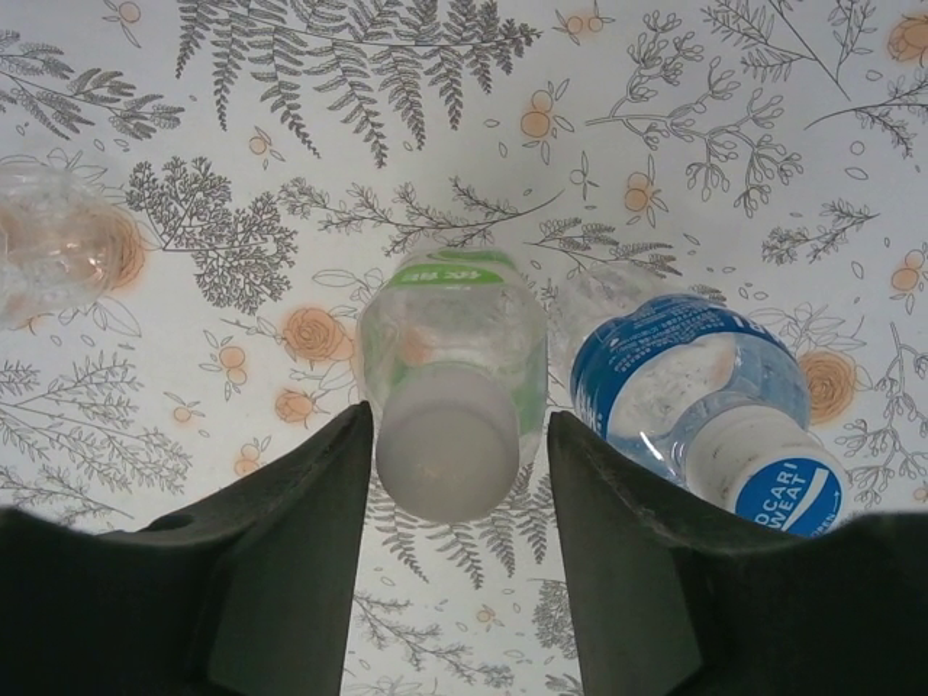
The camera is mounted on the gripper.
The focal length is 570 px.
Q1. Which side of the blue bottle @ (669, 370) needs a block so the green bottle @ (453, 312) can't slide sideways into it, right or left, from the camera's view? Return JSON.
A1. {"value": "left"}

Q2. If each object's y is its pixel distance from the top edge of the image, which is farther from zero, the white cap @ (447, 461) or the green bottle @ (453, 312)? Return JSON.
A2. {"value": "the white cap"}

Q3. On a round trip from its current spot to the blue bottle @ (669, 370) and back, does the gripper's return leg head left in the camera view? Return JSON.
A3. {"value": "yes"}

